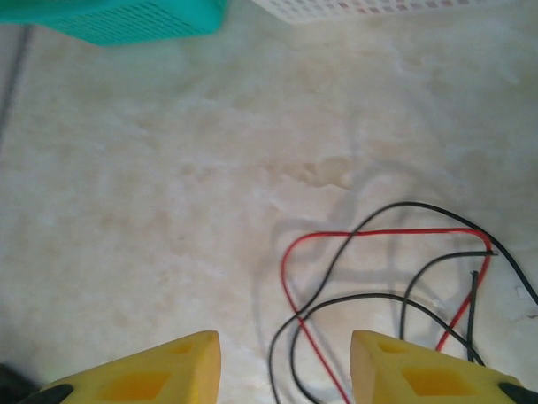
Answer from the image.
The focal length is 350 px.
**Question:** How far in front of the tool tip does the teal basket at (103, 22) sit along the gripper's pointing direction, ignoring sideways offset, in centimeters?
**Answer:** 32.0 centimeters

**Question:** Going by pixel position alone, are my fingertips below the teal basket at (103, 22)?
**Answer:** Yep

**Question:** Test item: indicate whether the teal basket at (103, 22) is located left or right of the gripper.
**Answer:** Left

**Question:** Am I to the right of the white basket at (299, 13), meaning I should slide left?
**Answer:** Nope

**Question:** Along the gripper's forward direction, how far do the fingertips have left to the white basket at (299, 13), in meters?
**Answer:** 0.268 meters

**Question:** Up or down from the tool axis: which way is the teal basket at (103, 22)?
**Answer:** Up

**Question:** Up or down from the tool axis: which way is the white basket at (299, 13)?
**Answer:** Up

